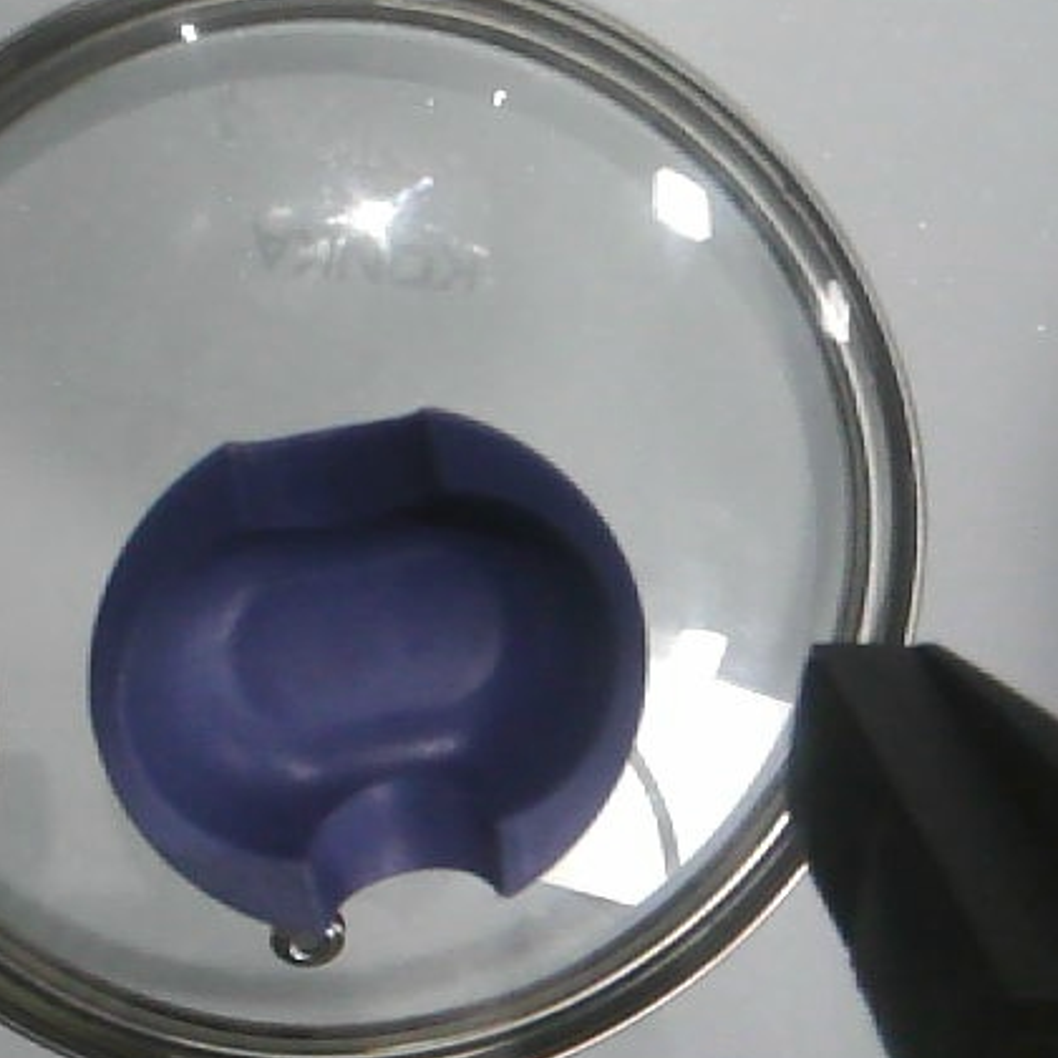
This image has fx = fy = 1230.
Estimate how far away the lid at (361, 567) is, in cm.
18.6
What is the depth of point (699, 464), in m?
0.192
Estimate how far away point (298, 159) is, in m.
0.181
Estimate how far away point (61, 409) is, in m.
0.184
